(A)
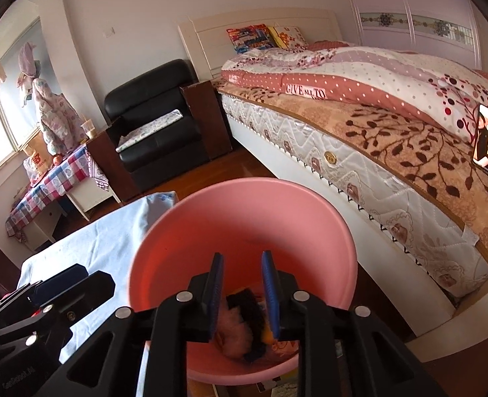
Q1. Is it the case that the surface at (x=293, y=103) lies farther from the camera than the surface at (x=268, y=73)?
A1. No.

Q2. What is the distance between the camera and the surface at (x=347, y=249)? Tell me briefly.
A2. About 150 millimeters.

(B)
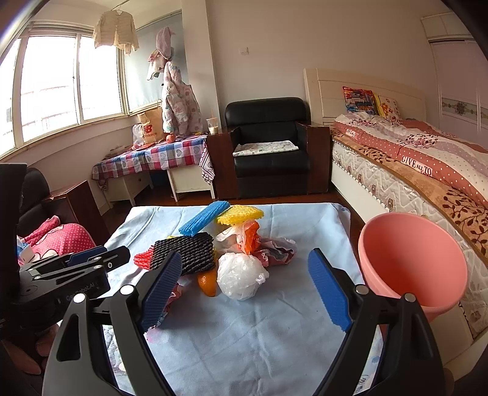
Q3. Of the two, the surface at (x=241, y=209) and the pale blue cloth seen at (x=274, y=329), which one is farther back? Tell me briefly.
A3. Probably the surface at (x=241, y=209).

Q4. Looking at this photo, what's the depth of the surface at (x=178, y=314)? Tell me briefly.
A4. Approximately 209 millimeters.

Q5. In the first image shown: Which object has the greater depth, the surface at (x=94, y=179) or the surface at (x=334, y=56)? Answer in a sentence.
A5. The surface at (x=94, y=179) is the more distant one.

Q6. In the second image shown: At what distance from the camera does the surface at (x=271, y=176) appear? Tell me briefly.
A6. About 1377 millimeters.

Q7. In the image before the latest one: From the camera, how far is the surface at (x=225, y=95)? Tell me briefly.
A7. Maybe 1078 millimeters.

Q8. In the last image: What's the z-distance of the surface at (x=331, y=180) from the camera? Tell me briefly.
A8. 1426 millimeters from the camera.

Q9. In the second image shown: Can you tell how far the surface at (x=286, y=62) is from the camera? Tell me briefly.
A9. 1551 millimeters from the camera.

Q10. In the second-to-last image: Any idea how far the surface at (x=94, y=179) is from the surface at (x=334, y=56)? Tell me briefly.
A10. 1511 millimeters or so.

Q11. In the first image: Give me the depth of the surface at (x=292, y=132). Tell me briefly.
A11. Roughly 617 millimeters from the viewpoint.

